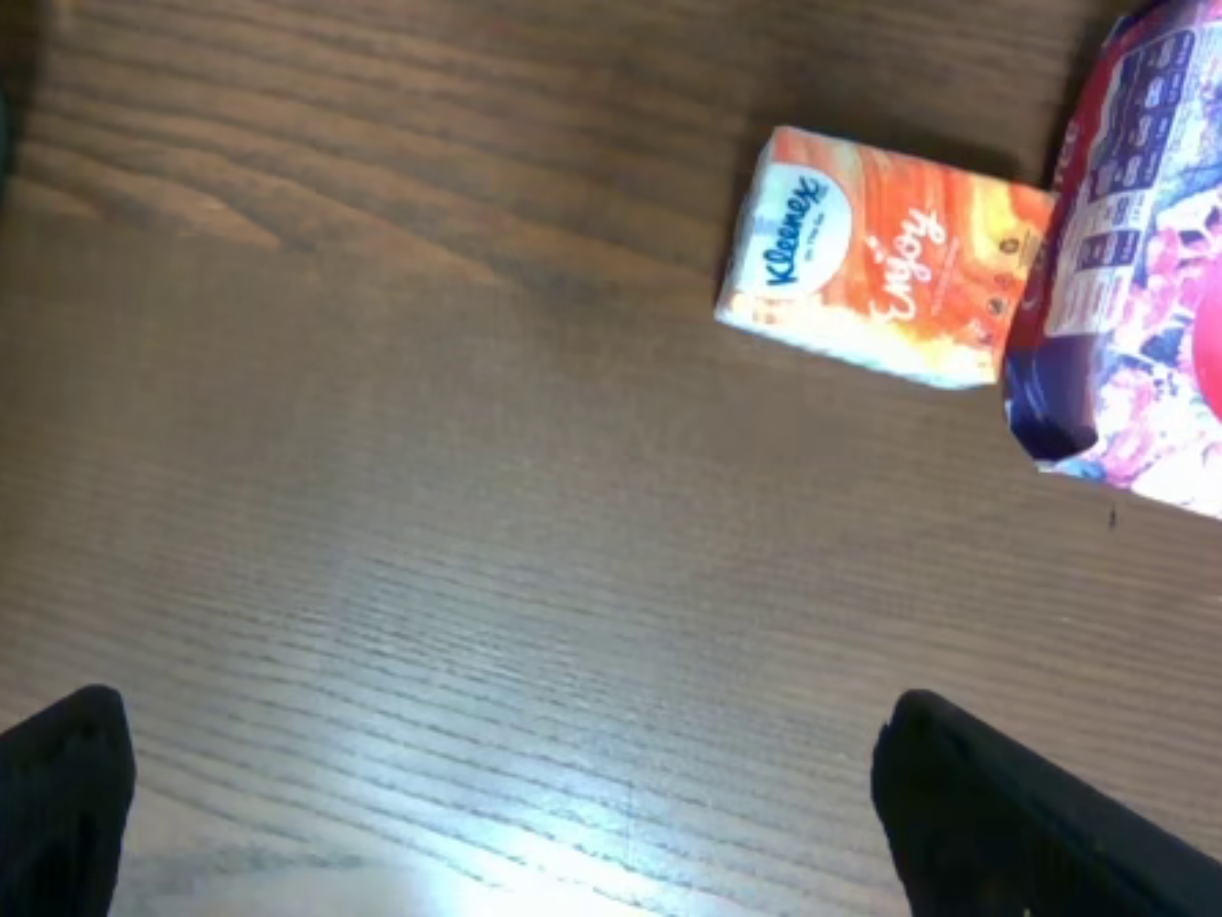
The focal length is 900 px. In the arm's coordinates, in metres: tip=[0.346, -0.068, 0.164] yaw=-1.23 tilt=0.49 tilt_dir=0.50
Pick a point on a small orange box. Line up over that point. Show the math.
Small orange box: pixel (885, 240)
Going straight down, the gripper lands at: (540, 552)
Gap right in the picture ≈ 0.089 m
Gap up in the picture ≈ 0.087 m
Picture right, in the arm's axes = (cos(yaw), sin(yaw)) = (cos(-1.23), sin(-1.23)) = (0.334, -0.942)
Picture up, in the arm's axes = (-sin(yaw), cos(yaw)) = (0.942, 0.334)
Move = gap right · picture right + gap up · picture up = 0.089 · (0.334, -0.942) + 0.087 · (0.942, 0.334) = (0.112, -0.055) m
New position = tip + move = (0.346, -0.068) + (0.112, -0.055) = (0.458, -0.123) m
Distance to move = √(0.112² + (-0.055)²) = 0.125 m
Lined up before moving (within 0.02 m)? 0.125 ≥ 0.02, so no
